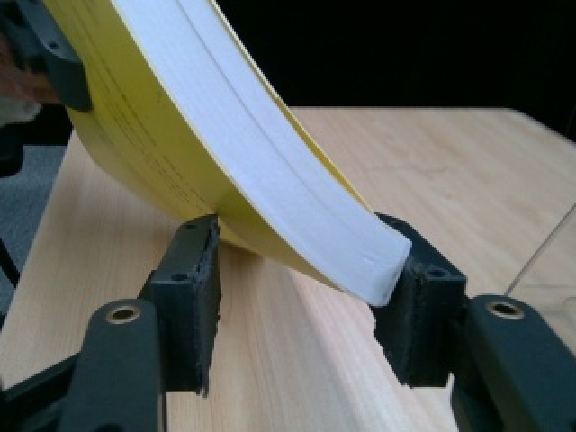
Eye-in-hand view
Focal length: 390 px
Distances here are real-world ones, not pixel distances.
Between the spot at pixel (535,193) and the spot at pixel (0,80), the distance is 45.8 cm.
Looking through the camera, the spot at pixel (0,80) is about 21.5 cm away.
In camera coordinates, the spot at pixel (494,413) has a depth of 6.6 cm.
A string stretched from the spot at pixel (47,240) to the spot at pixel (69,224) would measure 2.0 cm.
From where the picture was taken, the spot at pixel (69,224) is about 27.9 cm away.
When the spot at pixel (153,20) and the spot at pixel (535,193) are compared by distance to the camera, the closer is the spot at pixel (153,20).
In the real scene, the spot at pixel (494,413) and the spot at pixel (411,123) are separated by 48.3 cm, point to point.
